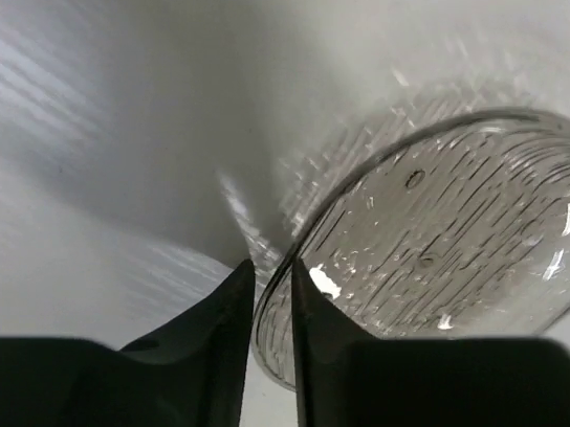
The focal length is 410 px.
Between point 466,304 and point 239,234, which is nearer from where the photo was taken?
point 239,234

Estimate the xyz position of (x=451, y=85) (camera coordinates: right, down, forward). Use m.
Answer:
(0.049, -0.038, 0.121)

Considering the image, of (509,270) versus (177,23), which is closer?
(177,23)

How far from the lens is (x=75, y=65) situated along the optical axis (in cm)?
9.3

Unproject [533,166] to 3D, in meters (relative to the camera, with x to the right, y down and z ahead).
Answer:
(0.091, -0.017, 0.150)

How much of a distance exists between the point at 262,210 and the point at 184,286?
0.041 metres

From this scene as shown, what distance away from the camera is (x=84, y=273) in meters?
0.131

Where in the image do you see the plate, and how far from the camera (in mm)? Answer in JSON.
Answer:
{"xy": [455, 236], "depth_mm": 161}

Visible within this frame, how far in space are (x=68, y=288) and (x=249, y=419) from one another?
0.135 meters

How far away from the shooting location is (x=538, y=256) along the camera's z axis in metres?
0.185

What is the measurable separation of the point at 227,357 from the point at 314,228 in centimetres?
6.8

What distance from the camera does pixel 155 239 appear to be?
0.130 meters

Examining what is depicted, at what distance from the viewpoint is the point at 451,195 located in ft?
0.483

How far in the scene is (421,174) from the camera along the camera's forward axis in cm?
13.9

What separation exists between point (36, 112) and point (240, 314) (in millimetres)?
69

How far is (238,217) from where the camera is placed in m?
0.132

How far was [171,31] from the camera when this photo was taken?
0.094 m

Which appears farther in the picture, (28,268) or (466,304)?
(466,304)
